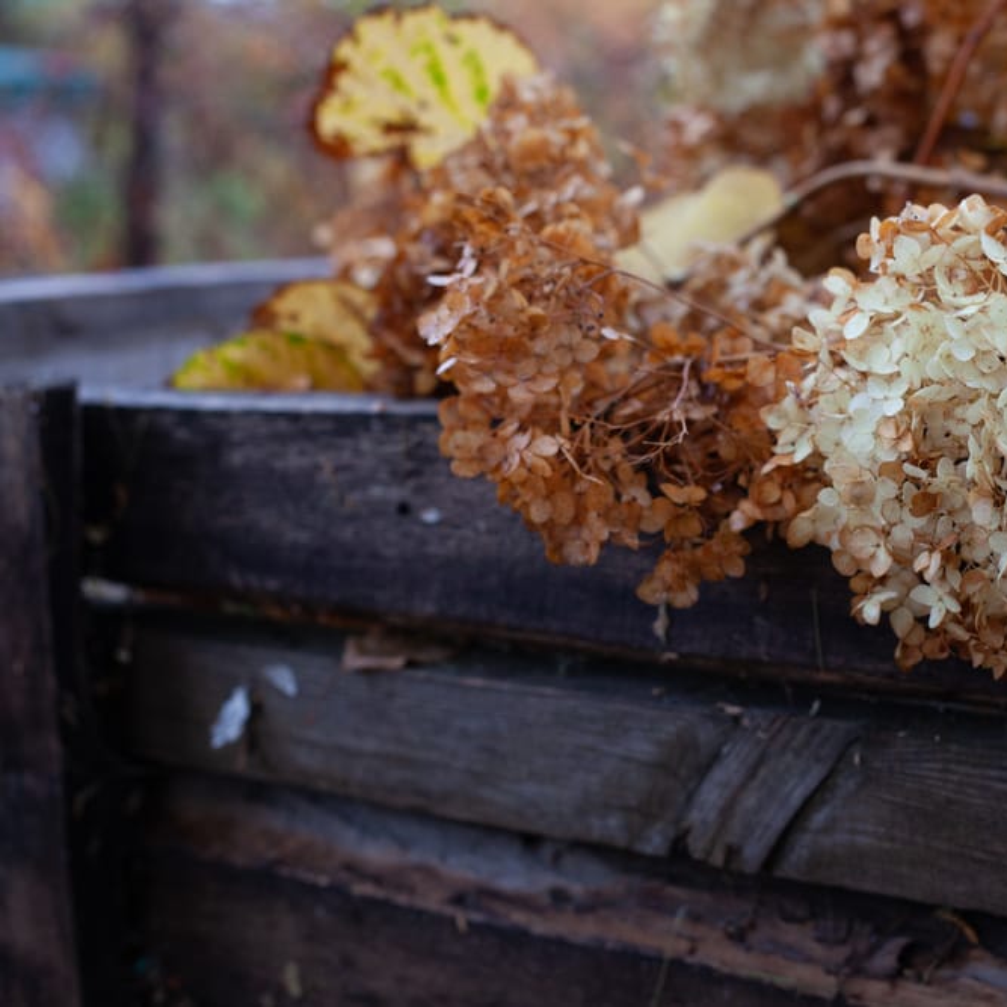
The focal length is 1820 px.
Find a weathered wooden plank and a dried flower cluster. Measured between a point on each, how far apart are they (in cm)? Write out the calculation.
Weathered wooden plank: at (485, 565), depth ≈ 73.0 cm
Dried flower cluster: at (604, 358), depth ≈ 64.4 cm
Offset across the image ≈ 9.4 cm
Depth offset = 73.0 - 64.4 = 8.6 cm
Distance = √(offset across the image² + depth offset²) = √(9.4² + 8.6²) = 12.7 cm
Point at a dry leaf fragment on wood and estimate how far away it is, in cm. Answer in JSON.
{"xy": [391, 651], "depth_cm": 78.4}
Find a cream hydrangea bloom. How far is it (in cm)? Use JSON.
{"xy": [1000, 450], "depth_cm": 55.5}
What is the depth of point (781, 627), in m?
0.668
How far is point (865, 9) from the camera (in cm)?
89.0
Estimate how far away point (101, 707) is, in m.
0.852
